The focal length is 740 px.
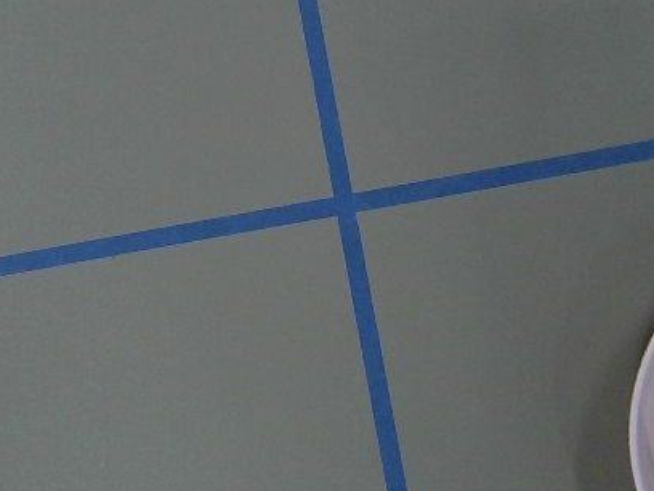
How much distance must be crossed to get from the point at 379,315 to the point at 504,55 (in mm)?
151

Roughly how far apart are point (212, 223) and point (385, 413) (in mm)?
132

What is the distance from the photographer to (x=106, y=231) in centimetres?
38.6

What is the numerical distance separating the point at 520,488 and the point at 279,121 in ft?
0.739

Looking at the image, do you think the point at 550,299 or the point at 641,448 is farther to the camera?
the point at 550,299

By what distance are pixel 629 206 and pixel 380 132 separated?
5.28 inches

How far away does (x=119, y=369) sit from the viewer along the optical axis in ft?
1.257

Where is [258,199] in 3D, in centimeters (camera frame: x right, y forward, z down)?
(-3.6, 38.8, -2.4)

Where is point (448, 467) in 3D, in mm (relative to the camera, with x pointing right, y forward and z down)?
(62, 383, 113)

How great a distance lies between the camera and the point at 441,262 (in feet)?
1.272

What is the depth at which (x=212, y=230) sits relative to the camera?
0.387 meters

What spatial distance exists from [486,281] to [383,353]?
0.213 feet

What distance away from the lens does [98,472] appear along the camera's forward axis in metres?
0.381

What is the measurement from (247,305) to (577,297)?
0.558 ft

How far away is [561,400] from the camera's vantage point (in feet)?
1.264

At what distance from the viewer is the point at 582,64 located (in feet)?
1.289

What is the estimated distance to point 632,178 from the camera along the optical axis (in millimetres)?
391

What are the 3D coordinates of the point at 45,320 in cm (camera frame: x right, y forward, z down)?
(-14.6, 38.4, 3.9)

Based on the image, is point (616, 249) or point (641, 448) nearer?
point (641, 448)

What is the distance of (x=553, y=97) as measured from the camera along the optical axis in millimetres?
392

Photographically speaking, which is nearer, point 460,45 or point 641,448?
point 641,448
